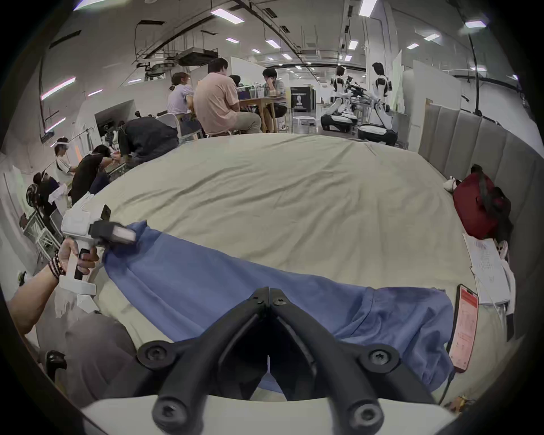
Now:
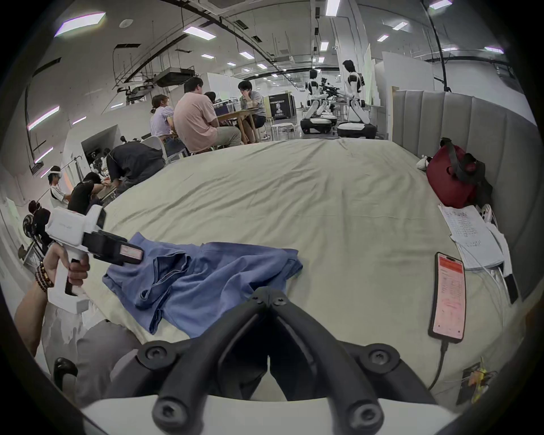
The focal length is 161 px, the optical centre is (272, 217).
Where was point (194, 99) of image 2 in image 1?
[218, 80]
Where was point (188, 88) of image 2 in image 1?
[212, 68]
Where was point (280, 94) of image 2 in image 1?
[302, 87]
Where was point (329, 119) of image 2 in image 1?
[350, 119]
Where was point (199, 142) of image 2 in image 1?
[217, 124]
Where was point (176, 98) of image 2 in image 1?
[197, 78]
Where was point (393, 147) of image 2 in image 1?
[421, 162]
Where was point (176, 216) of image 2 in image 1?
[189, 204]
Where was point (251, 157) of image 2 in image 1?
[275, 147]
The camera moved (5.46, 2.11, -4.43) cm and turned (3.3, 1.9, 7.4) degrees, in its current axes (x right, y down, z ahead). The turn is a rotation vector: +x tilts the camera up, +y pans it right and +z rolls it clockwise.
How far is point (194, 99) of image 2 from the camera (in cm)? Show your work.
Match in image 1: (218, 80)
Lens distortion: too large to triangulate
Estimated depth ≈ 117.8 cm
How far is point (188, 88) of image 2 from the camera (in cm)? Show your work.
Match in image 1: (212, 68)
Lens distortion: too large to triangulate
Estimated depth ≈ 117.0 cm
